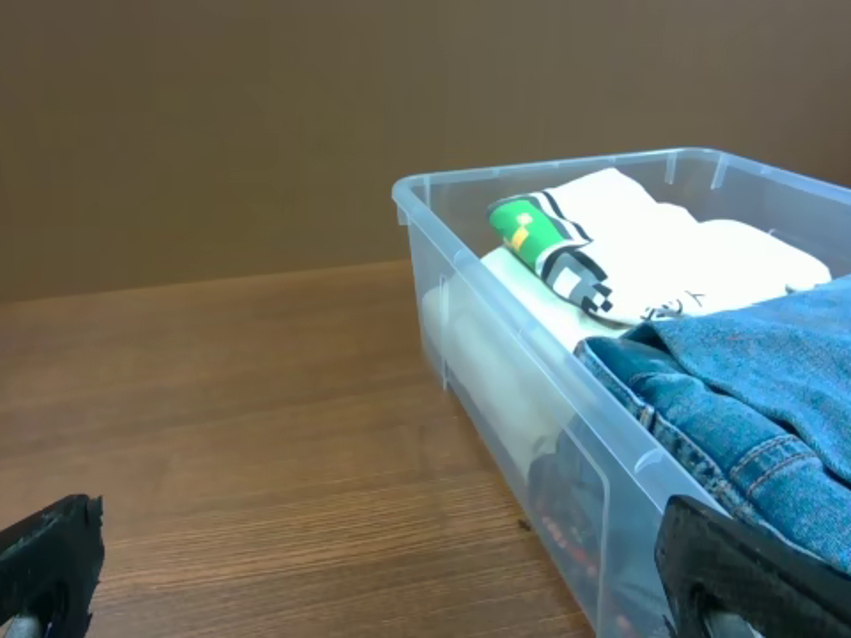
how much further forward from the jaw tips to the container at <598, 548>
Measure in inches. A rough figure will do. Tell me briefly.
Estimated 4 inches.

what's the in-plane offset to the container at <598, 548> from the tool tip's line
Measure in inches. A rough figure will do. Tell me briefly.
About 3 inches to the right and 4 inches down.

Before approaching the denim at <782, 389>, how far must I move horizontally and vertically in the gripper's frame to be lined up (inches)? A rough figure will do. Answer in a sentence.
To center the denim at <782, 389> on the tool axis, the gripper moves 6 inches to the right and 2 inches down.

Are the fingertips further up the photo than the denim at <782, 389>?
No.

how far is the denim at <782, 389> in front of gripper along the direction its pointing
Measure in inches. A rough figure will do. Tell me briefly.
4 inches.

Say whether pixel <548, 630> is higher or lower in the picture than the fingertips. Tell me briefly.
Pixel <548, 630> is lower in the picture.

